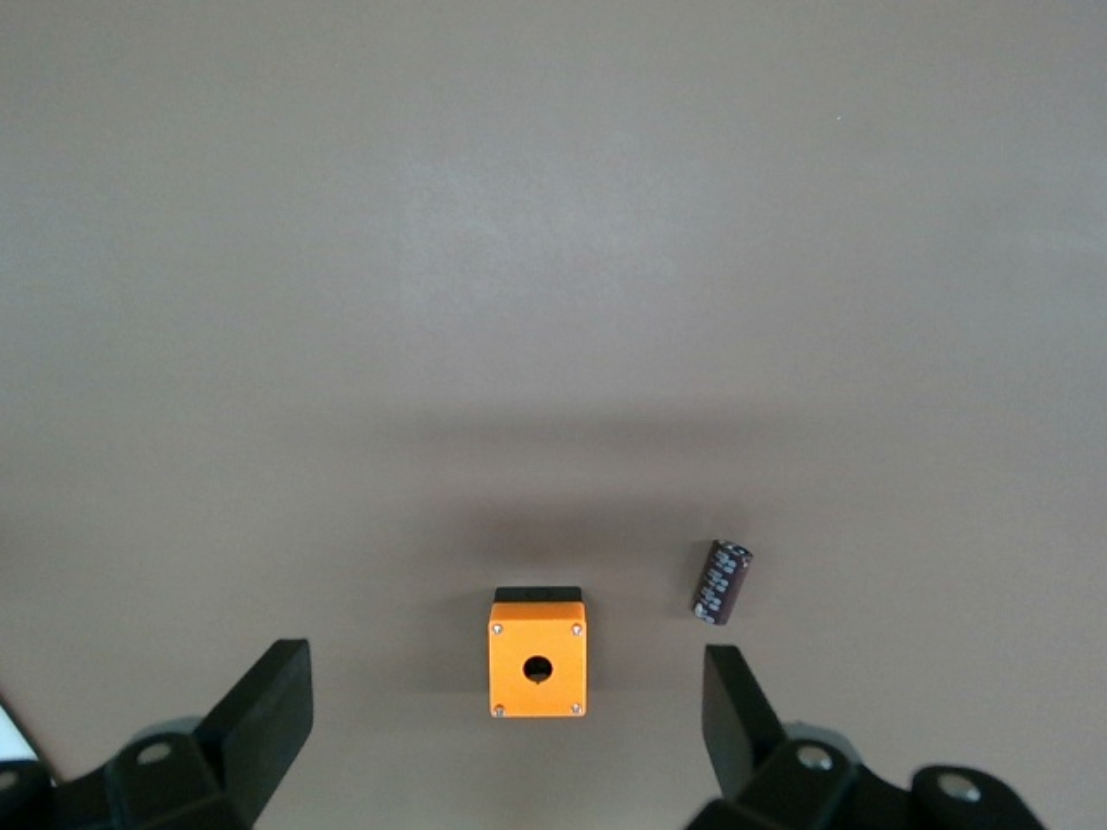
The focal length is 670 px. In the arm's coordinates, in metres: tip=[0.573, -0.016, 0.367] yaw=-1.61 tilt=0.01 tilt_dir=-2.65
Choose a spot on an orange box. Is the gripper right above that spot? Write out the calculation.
Orange box: at (537, 635)
Spot straight below the gripper: (537, 436)
Offset right in the image ≈ -0.001 m
Offset up in the image ≈ -0.144 m
Image right, in the arm's axes = (cos(yaw), sin(yaw)) = (cos(-1.61), sin(-1.61)) = (-0.039, -0.999)
Image up, in the arm's axes = (-sin(yaw), cos(yaw)) = (0.999, -0.039)
Move = offset right × image right + offset up × image up = -0.001 × (-0.039, -0.999) + (-0.144) × (0.999, -0.039) = (-0.144, 0.007) m
Target = tip + move = (0.573, -0.016) + (-0.144, 0.007) = (0.429, -0.009) m
Length of the move = √((-0.144)² + 0.007²) = 0.144 m
Lined up (within 0.02 m)? 0.144 ≥ 0.02, so no
